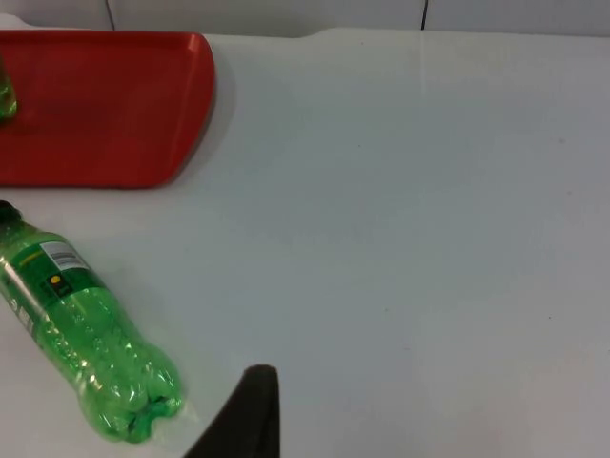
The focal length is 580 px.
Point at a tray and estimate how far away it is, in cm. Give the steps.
Position in the image: (115, 104)
Opposite edges: (19, 109), (210, 109)
Apparent size = 210 - 19 = 191 px
True size ~ 20.6 cm
Distance from the camera = focal length * true size / apparent size = 580 * 20.6 / 191 = 62.6 cm
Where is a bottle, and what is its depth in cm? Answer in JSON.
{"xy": [126, 384], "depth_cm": 36.9}
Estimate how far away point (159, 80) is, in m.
0.65
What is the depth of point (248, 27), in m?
0.74
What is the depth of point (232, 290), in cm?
47.2
